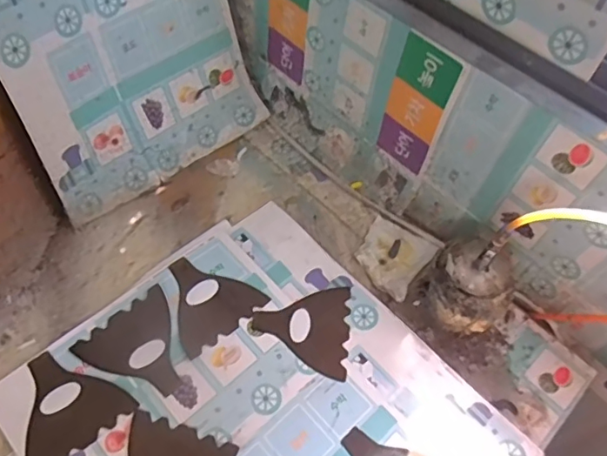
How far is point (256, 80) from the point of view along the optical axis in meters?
0.930

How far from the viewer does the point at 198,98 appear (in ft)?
2.800

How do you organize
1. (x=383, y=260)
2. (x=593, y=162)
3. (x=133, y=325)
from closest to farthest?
(x=593, y=162) → (x=133, y=325) → (x=383, y=260)

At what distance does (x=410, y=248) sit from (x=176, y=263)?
0.352 meters

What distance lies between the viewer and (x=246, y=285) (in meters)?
0.759

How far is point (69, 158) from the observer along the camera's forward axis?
2.402 feet

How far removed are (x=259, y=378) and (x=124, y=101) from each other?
44.2 cm

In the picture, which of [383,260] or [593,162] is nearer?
[593,162]

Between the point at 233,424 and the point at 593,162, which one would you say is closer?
the point at 593,162

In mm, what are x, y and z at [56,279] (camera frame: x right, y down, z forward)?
(-354, 74, 752)

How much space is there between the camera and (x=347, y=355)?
2.364 feet

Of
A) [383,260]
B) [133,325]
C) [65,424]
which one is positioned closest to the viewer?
[65,424]

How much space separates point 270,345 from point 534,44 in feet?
1.580

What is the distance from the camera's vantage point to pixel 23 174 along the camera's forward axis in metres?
0.706

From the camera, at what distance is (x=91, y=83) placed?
2.361 feet

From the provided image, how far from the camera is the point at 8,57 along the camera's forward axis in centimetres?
60.7

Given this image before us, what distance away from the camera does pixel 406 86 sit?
0.695m

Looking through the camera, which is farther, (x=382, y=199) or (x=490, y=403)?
(x=382, y=199)

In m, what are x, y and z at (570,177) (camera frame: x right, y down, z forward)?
(0.304, -0.057, 0.599)

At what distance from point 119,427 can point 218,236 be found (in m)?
0.293

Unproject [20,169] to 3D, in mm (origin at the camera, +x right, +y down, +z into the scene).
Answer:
(-375, -78, 697)

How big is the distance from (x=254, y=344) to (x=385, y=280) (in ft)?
0.707

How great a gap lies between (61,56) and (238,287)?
1.257ft
